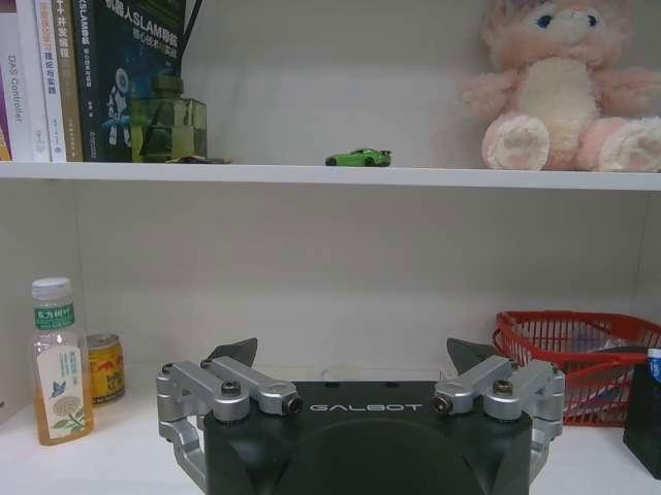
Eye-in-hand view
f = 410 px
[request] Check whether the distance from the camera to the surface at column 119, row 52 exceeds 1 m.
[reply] no
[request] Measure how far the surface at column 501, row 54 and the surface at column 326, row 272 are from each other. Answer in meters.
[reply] 0.422
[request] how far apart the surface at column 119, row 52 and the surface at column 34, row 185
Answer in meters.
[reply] 0.244
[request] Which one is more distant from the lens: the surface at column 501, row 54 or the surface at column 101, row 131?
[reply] surface at column 501, row 54
